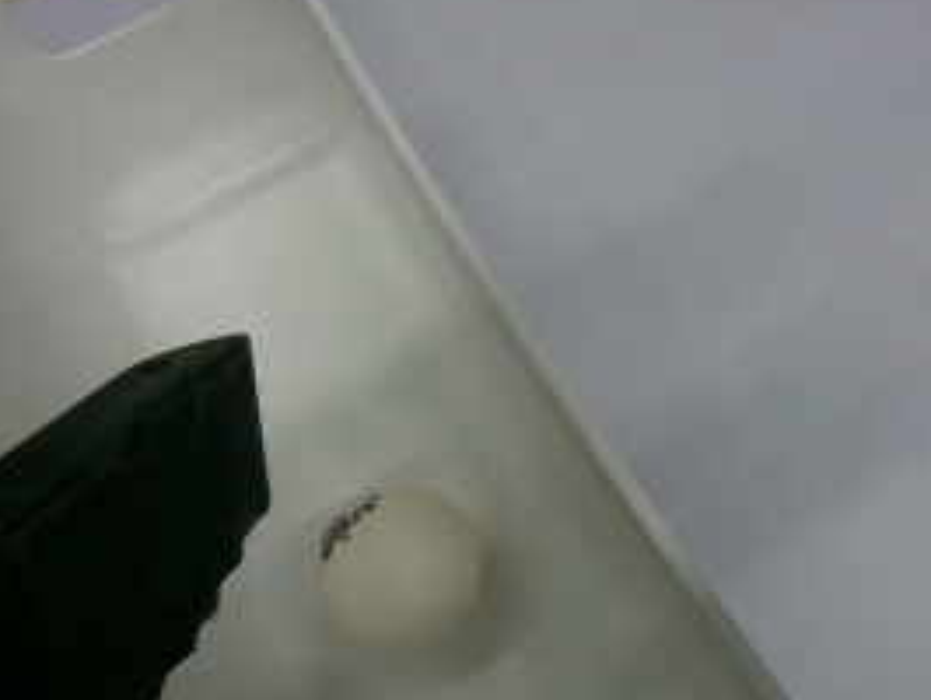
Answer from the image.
Input: Looking at the white ball at pixel (397, 565), how wide is it?
Output: That'd be about 0.039 m.
